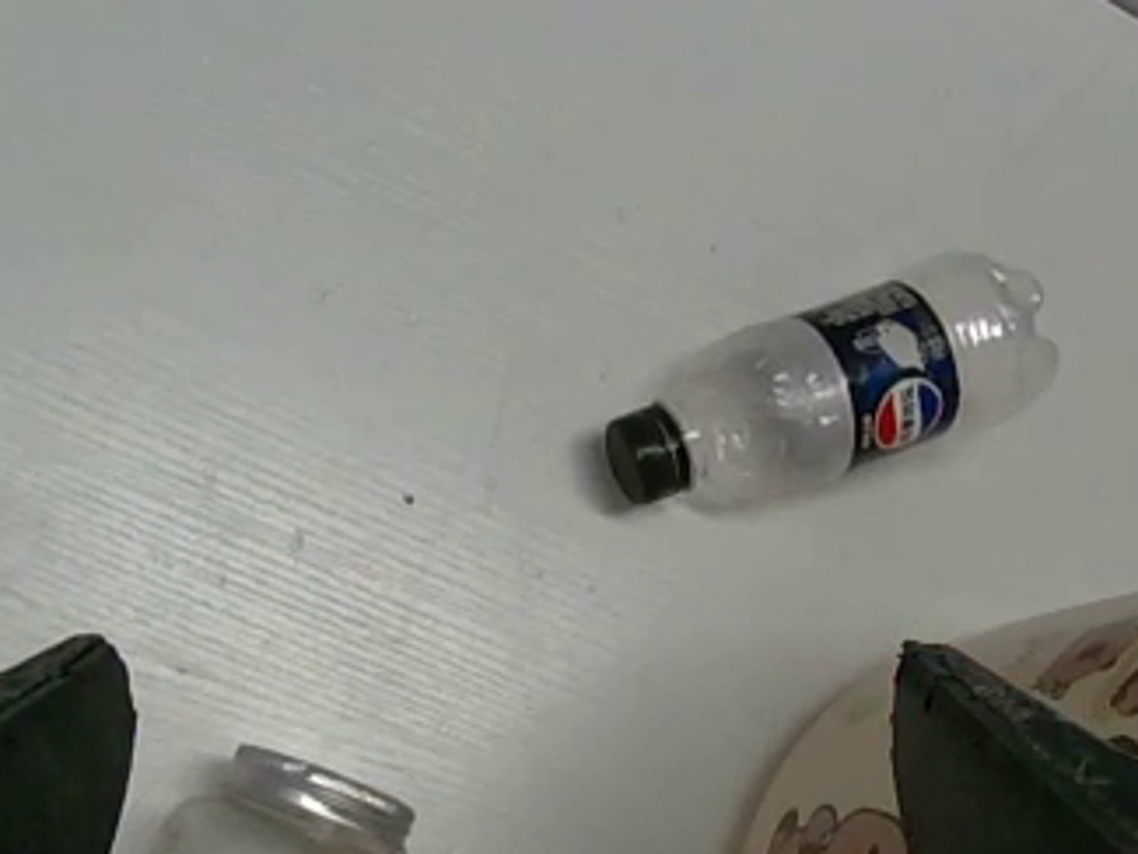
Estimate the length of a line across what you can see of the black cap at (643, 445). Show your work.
Real size ≈ 2.8 cm
Edge pixels: (633, 414), (660, 497)
Apparent size = √((660 - 633)² + (497 - 414)²) = 87 px
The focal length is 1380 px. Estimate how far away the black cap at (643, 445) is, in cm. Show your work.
Depth = focal length · real size / apparent size = 1380 · 2.8 / 87 = 44.4 cm
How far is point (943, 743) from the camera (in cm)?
12.8
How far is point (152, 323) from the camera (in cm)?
42.1
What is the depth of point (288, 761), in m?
0.355
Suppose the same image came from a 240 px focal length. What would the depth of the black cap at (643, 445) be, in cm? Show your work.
Depth = focal length · real size / apparent size = 240 · 2.8 / 87 = 7.7 cm
